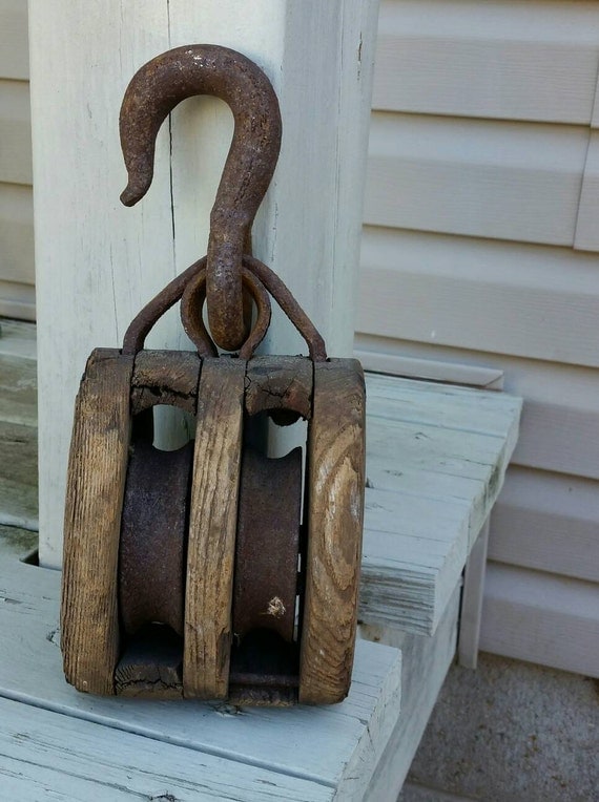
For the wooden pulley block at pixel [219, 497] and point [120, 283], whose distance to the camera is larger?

Point [120, 283].

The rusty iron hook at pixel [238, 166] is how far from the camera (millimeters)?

Around 766 millimeters.

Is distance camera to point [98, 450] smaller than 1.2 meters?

Yes.

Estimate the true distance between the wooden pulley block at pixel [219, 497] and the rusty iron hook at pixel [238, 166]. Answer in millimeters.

Around 191 millimeters.

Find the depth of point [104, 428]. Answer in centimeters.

Around 74.3 centimeters.

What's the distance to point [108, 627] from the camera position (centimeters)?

Around 74.4 centimeters.

